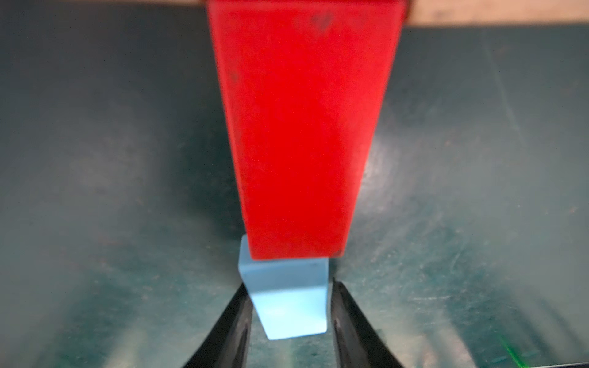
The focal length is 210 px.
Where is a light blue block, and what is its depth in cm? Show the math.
Position in the image: (286, 299)
Edge pixels: (246, 287), (328, 290)
Size in the image = sqrt((328 - 246)**2 + (290 - 287)**2) = 82 px
Actual size ~ 3.1 cm
Depth = focal length * actual size / size in the image = 210 * 3.1 / 82 = 7.9 cm
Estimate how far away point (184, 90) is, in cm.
4.6
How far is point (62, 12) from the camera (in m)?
0.037
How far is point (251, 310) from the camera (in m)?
0.091
